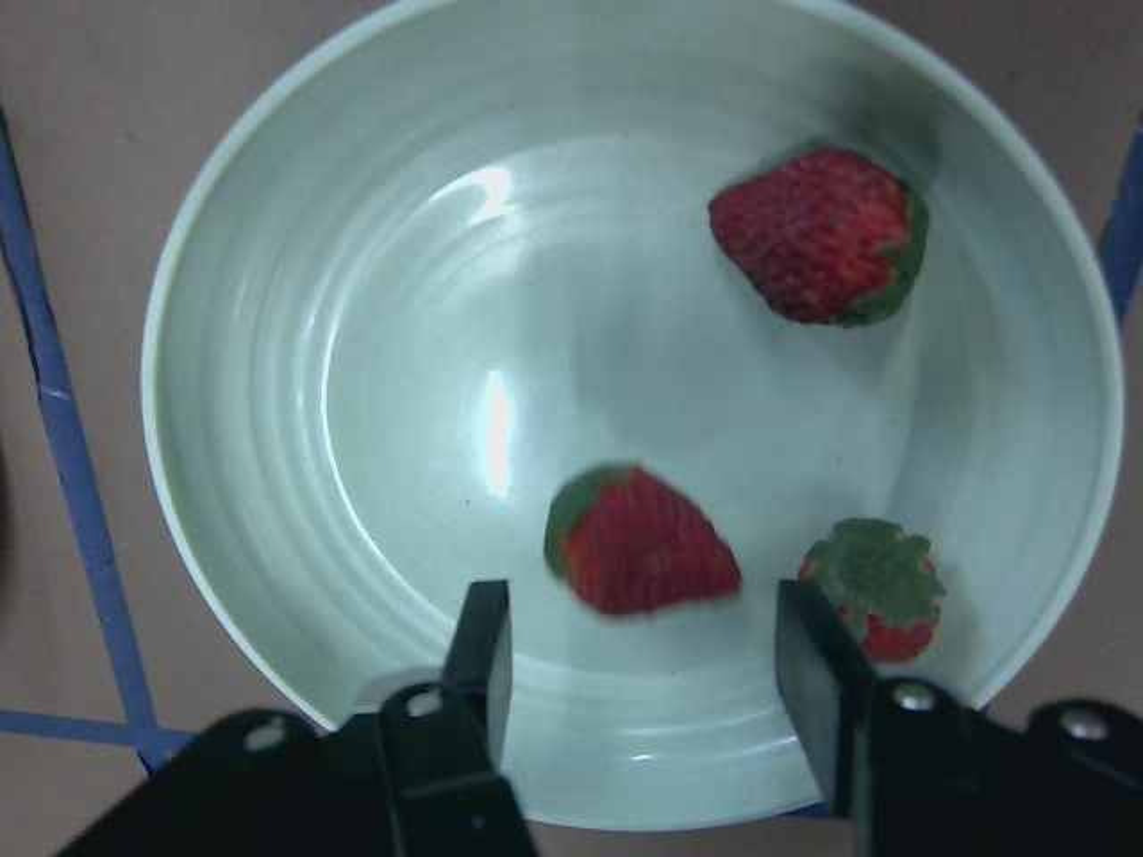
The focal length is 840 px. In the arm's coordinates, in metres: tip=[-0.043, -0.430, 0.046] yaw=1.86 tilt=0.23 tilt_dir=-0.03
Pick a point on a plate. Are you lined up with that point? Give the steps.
Plate: at (447, 290)
Spot straight below the gripper: (649, 549)
Error right in the picture: about -0.043 m
Error up in the picture: about 0.055 m
Picture right, in the arm's axes = (cos(yaw), sin(yaw)) = (cos(1.86), sin(1.86)) = (-0.285, 0.958)
Picture up, in the arm's axes = (-sin(yaw), cos(yaw)) = (-0.958, -0.285)
Move = error right * picture right + error up * picture up = -0.043 * (-0.285, 0.958) + 0.055 * (-0.958, -0.285) = (-0.040, -0.057) m
New position = tip + move = (-0.043, -0.430) + (-0.040, -0.057) = (-0.083, -0.487) m
Length of the move = sqrt((-0.040)^2 + (-0.057)^2) = 0.070 m
Lined up (within 0.02 m)? 0.070 >= 0.02, so no
